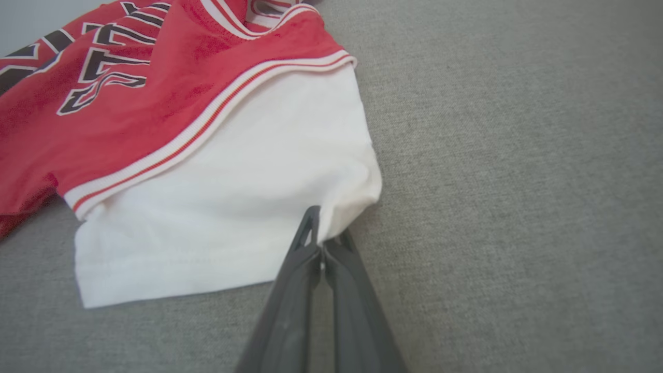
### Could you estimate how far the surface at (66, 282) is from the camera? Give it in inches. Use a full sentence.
The camera is separated from the surface at (66, 282) by 4.4 in.

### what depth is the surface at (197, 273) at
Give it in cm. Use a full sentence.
Seen from the camera, the surface at (197, 273) lies at a depth of 11.2 cm.

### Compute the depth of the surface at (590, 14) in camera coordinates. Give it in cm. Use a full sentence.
In camera coordinates, the surface at (590, 14) has a depth of 15.6 cm.

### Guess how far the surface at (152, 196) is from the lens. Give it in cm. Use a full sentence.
The camera is separated from the surface at (152, 196) by 12.5 cm.

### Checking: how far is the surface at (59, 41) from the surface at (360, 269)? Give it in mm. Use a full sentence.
Taking depth into account, the surface at (59, 41) and the surface at (360, 269) are 302 mm apart.

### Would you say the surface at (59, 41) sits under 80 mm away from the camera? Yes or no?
no

